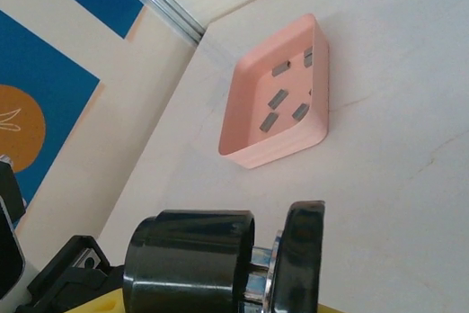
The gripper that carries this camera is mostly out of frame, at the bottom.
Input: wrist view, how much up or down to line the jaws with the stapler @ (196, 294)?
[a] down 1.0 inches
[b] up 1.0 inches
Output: b
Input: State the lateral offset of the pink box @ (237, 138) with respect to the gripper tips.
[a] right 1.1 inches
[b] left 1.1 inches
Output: a
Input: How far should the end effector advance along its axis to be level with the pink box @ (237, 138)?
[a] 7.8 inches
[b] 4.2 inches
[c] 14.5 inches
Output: c
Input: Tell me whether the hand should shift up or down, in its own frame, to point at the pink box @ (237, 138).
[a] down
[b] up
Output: a
